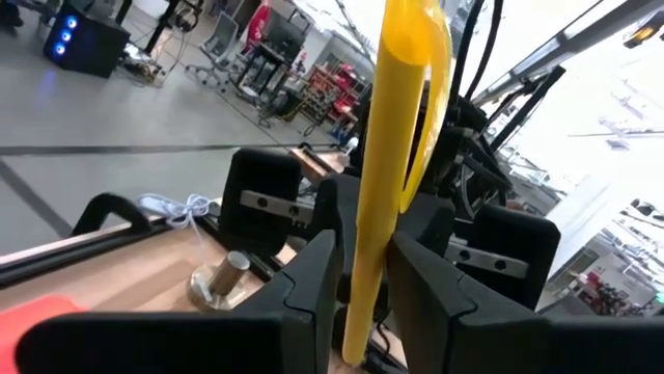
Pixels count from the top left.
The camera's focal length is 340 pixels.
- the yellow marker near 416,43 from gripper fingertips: 6.4 cm
